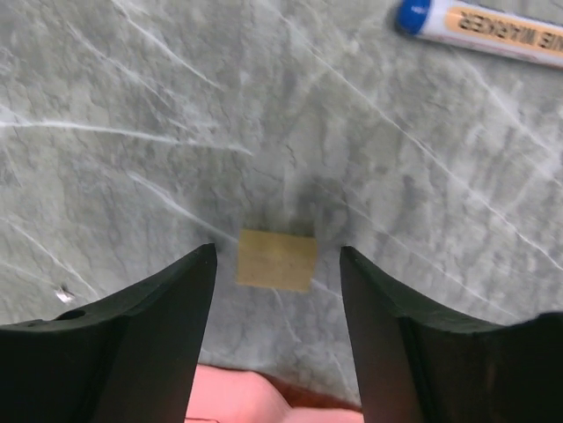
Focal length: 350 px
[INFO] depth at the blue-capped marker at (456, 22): 98 millimetres
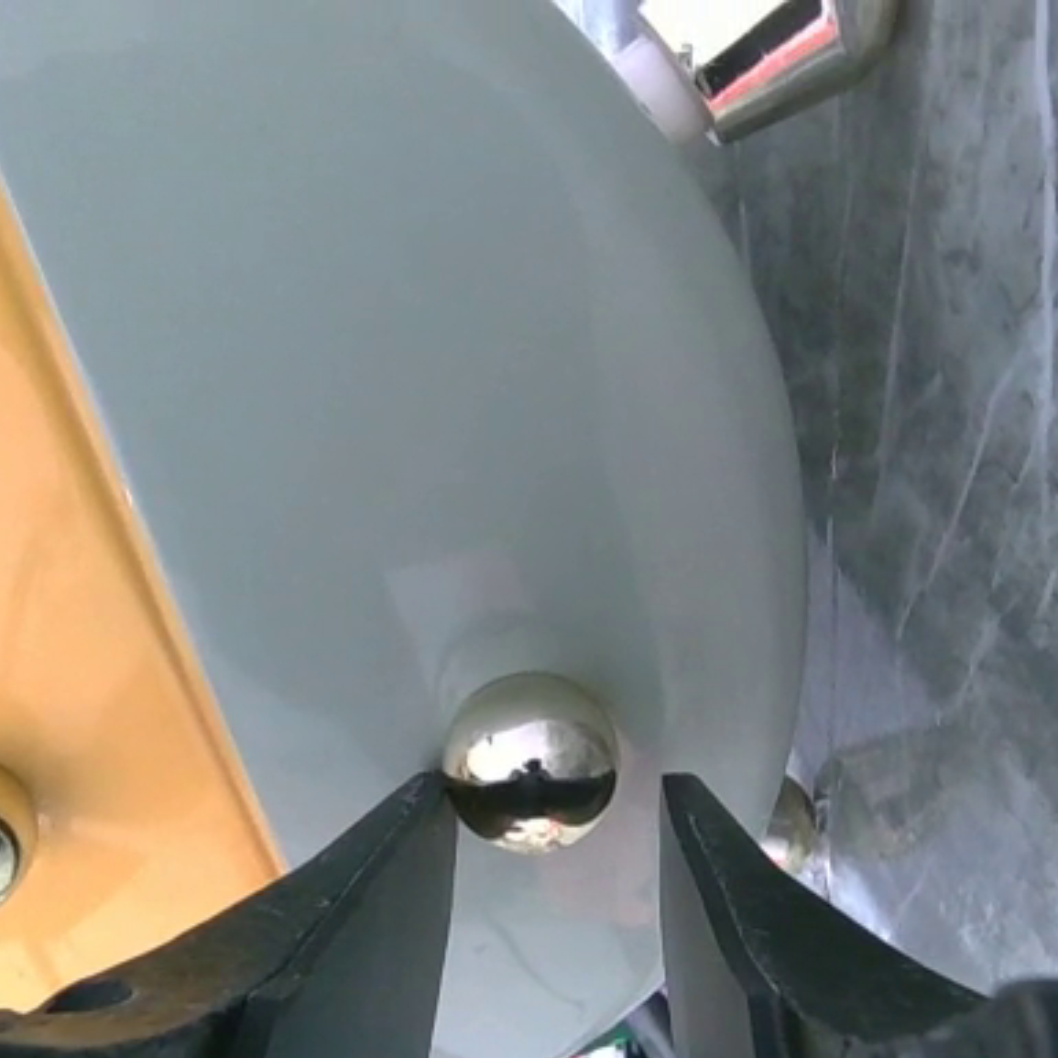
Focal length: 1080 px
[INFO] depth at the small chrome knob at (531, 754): 140 millimetres
